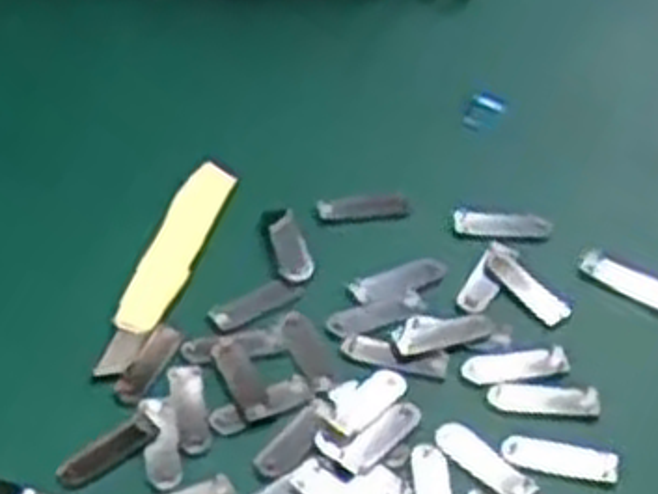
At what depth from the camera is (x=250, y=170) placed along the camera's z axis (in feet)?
1.341

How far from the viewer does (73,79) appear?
17.22 inches

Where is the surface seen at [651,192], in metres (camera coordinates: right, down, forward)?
(0.097, -0.016, 0.425)

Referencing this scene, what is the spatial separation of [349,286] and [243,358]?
41mm

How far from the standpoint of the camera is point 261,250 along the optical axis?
0.390 m

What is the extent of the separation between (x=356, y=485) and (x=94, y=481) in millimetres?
64

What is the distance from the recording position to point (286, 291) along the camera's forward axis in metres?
0.377

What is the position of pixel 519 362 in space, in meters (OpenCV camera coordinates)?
(0.050, 0.031, 0.365)

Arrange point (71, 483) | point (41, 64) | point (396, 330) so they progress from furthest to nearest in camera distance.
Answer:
1. point (41, 64)
2. point (396, 330)
3. point (71, 483)

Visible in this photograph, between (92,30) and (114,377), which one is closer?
(114,377)

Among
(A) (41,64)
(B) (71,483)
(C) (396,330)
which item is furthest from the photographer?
(A) (41,64)

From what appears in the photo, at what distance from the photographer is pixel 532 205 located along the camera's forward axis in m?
0.407

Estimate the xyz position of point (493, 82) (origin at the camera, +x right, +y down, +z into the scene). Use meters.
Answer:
(0.053, -0.053, 0.448)

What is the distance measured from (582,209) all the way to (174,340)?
13.0 cm

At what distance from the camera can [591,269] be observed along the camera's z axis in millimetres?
390

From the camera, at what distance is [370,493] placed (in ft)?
1.090

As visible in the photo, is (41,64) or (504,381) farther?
(41,64)

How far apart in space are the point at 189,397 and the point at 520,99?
0.161m

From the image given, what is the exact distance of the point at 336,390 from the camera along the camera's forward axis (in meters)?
0.355

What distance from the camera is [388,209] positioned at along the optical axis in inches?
15.84

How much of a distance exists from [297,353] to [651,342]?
9.4 centimetres

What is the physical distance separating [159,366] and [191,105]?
0.359ft
